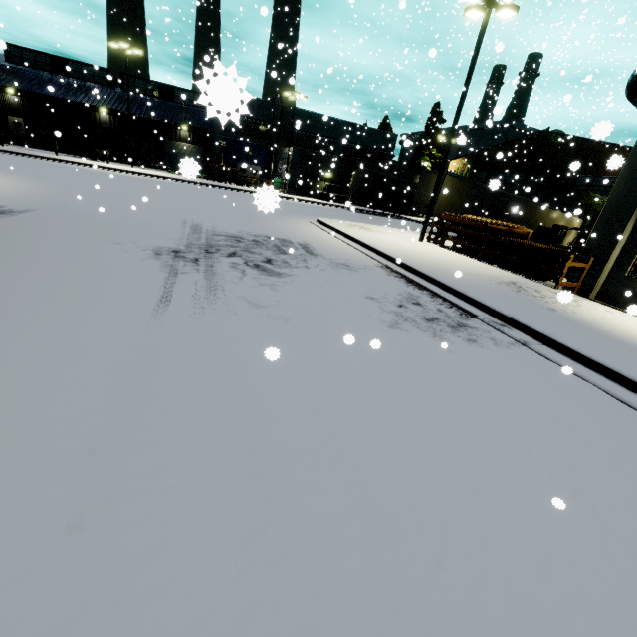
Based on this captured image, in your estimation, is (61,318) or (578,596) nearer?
(578,596)

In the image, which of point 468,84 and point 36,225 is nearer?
point 36,225

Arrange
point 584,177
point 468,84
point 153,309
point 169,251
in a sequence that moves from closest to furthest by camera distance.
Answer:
point 153,309 → point 169,251 → point 468,84 → point 584,177

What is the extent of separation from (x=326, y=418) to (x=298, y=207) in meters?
25.3

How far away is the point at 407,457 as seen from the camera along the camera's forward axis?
9.70 feet

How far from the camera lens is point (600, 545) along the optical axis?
8.04 ft

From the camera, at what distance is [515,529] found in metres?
2.45

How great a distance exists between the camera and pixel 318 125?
4234 centimetres

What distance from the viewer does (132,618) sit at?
5.32 feet

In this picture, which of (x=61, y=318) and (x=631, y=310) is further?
(x=631, y=310)

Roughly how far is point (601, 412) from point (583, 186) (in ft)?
105

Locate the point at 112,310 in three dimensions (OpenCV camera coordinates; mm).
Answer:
(-2962, -122, 4590)

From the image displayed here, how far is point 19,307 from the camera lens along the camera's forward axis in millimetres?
4219

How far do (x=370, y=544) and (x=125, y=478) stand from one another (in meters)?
1.79

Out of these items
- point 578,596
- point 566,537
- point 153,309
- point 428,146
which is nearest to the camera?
point 578,596

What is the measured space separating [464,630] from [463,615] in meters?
0.08

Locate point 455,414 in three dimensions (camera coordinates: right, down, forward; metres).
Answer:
(1.58, 1.11, 3.69)

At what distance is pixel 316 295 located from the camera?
22.1ft

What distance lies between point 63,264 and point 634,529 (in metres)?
8.50

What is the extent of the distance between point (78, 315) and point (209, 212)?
39.7 ft

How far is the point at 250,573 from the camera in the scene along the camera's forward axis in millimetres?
1889

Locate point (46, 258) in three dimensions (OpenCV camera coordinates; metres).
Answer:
(-5.14, -1.14, 6.01)

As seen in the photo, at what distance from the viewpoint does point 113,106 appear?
1446 inches
